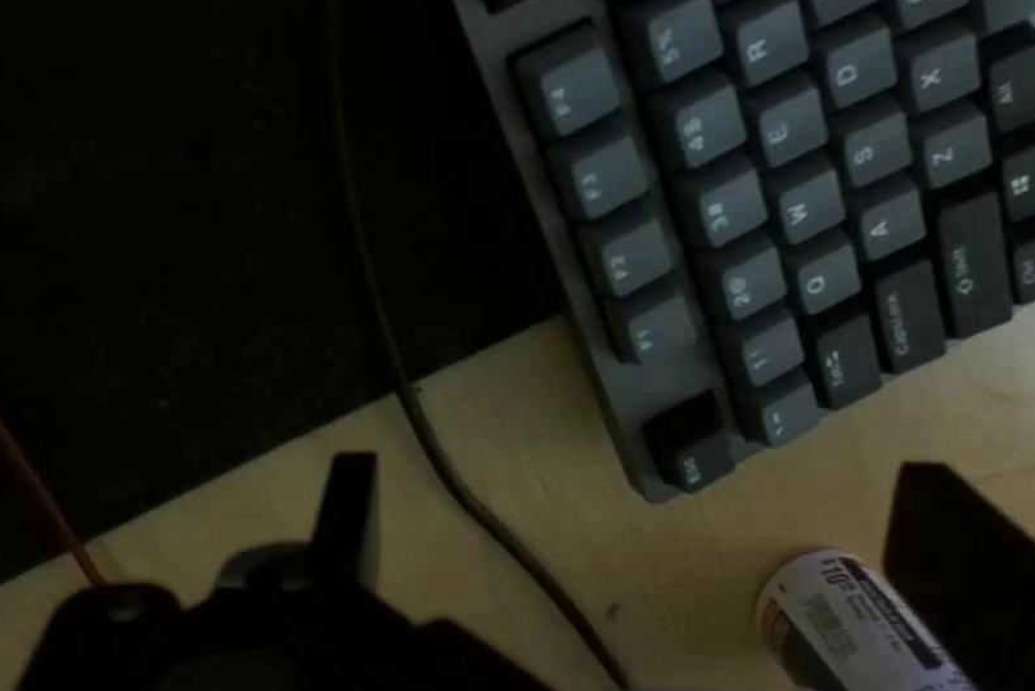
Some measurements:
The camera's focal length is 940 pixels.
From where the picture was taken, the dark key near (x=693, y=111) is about 19 centimeters away.
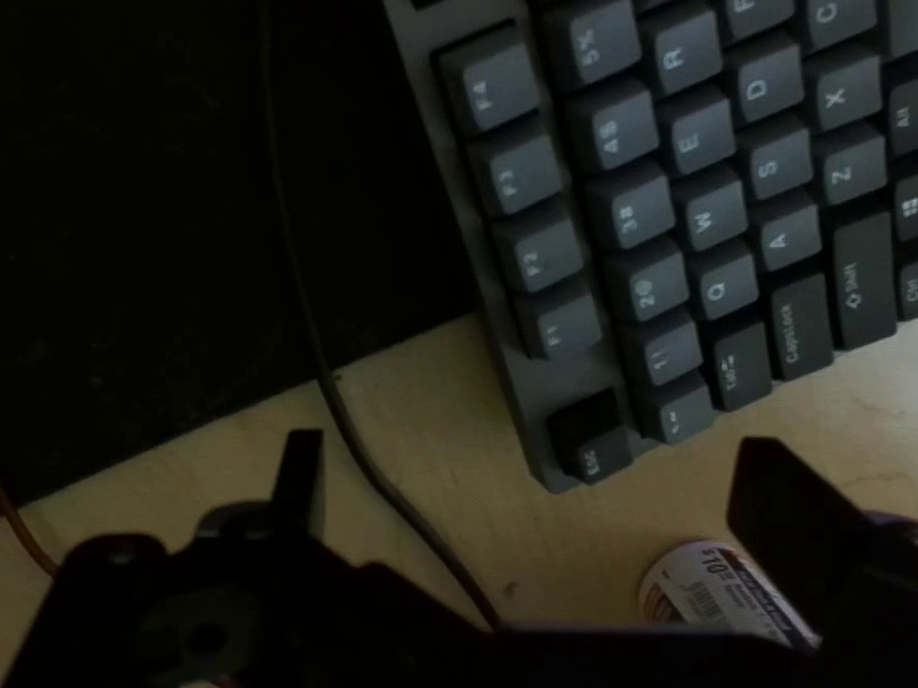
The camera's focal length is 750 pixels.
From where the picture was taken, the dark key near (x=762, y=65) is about 16 centimeters away.
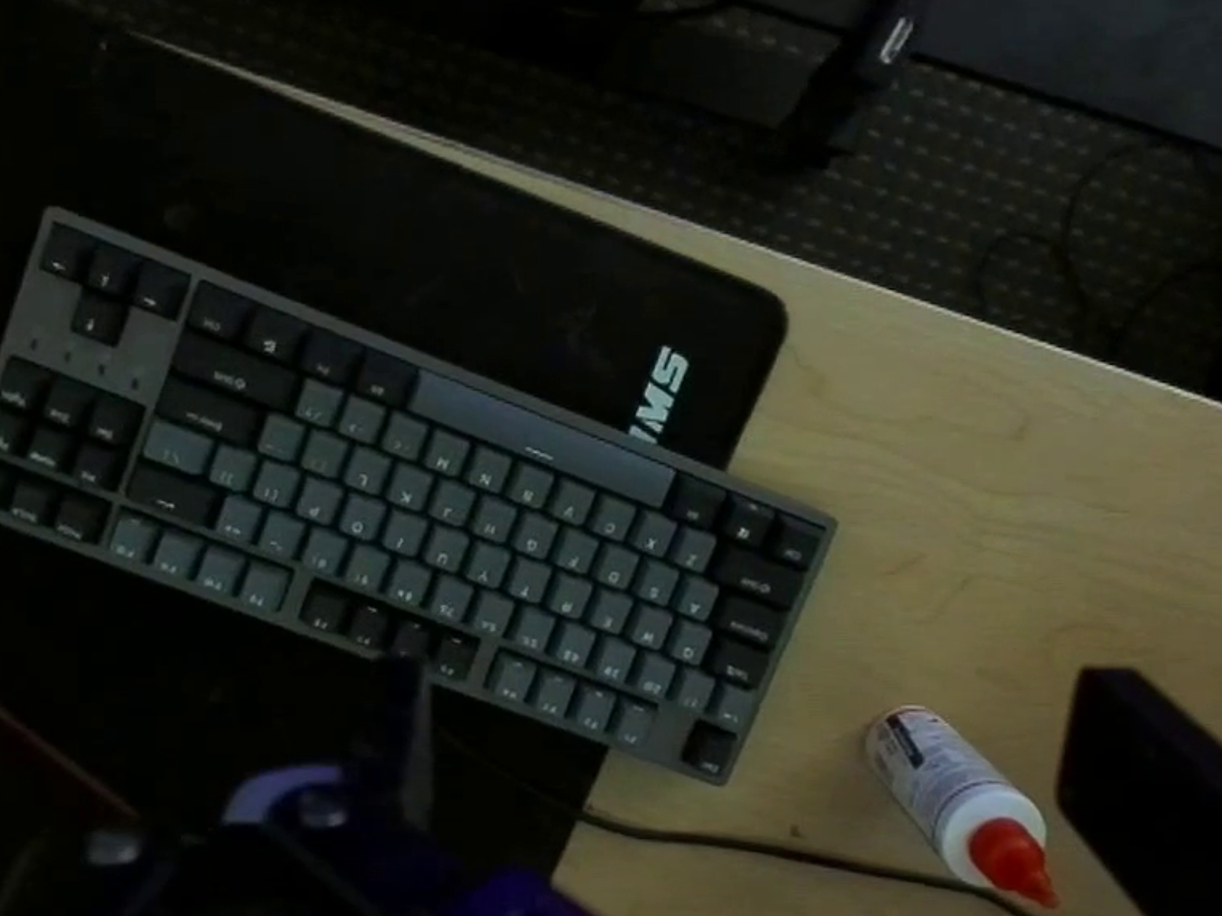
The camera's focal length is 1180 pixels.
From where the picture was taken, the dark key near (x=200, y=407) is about 49 centimeters away.
